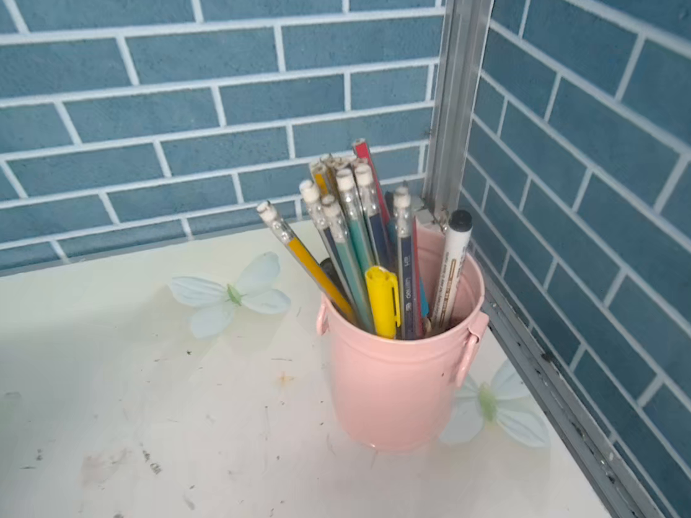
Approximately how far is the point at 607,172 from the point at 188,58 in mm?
355

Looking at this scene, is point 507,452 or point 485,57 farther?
point 485,57

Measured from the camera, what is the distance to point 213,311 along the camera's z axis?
1.277 ft

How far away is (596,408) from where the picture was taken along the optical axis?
343 millimetres

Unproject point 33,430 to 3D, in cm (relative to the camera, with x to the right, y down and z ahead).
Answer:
(-22.5, 11.7, 30.8)

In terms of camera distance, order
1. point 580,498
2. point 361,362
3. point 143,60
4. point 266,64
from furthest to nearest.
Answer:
point 266,64
point 143,60
point 580,498
point 361,362

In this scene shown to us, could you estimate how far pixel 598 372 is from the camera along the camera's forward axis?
0.34 m

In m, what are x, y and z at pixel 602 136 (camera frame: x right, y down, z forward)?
(0.188, -0.082, 0.303)

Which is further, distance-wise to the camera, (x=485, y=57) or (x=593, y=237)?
(x=485, y=57)

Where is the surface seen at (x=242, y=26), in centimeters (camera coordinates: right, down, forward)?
(-8.7, -18.3, 39.1)

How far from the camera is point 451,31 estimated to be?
1.428 feet

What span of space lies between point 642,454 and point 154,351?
40.6cm

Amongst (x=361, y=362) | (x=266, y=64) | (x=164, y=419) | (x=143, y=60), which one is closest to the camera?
(x=361, y=362)

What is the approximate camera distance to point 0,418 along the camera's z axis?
1.033 ft

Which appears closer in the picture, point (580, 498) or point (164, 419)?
point (580, 498)

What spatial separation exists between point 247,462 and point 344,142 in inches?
12.92

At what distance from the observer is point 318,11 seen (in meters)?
0.40

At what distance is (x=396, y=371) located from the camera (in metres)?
0.23

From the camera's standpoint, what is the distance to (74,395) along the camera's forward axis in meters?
0.33

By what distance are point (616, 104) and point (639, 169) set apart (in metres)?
0.05

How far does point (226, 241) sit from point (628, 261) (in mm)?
372

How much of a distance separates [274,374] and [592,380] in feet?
0.90

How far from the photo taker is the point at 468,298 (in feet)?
0.84
